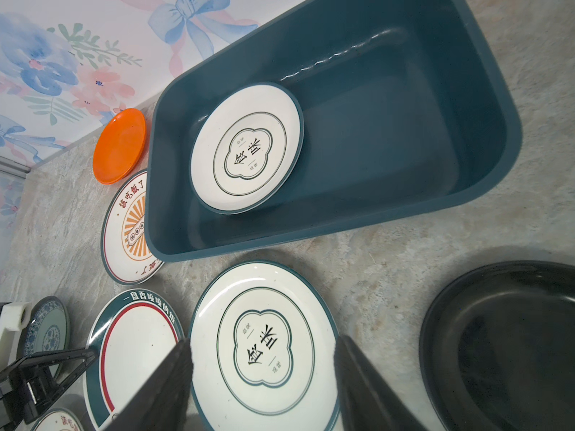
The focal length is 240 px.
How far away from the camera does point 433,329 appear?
21.4cm

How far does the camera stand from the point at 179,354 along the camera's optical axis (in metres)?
0.078

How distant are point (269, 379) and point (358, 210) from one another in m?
0.192

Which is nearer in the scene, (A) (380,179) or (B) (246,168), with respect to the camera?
(A) (380,179)

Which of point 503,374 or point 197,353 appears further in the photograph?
point 503,374

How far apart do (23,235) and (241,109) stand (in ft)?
2.100

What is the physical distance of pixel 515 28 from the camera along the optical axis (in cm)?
26.7

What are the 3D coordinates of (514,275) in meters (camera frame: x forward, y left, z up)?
(0.205, -0.172, -0.043)

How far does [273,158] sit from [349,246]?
0.432ft

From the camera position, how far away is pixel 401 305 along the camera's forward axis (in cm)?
23.9

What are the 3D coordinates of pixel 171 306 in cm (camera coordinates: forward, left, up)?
(32.9, 16.6, -12.1)

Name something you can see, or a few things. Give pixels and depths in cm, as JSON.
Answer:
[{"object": "plastic bin", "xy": [398, 131], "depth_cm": 27.5}]

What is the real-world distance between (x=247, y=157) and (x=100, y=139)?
0.383m

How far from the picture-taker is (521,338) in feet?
0.652

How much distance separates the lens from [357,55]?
0.316m

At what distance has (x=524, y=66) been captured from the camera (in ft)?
0.840

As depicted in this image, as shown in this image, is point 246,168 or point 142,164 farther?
point 142,164

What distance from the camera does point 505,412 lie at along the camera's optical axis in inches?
7.49
